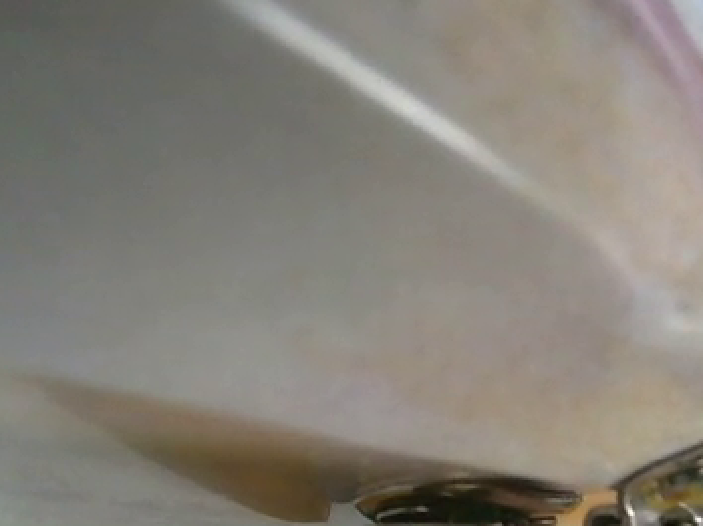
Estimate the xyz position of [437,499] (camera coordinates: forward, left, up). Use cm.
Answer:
(8.1, -0.9, -2.5)

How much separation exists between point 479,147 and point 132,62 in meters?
0.020

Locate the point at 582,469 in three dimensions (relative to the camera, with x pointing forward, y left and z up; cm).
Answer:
(7.5, -2.3, -2.1)

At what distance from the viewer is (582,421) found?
0.068 m

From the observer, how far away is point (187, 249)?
5.4 cm

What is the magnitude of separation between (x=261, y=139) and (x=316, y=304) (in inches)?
0.57

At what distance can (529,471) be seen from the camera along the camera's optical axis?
2.96 inches

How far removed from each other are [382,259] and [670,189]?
0.021m

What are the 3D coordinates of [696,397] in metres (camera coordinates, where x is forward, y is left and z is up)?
(0.066, -0.030, -0.012)

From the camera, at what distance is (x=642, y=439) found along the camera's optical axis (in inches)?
2.79

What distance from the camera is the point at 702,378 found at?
2.49 inches

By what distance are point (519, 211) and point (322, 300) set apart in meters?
0.016

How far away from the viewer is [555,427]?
69 millimetres

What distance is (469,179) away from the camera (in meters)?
0.049

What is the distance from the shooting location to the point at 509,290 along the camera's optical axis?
0.056 metres

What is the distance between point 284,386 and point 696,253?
3.4 cm

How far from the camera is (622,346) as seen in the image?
0.197 feet
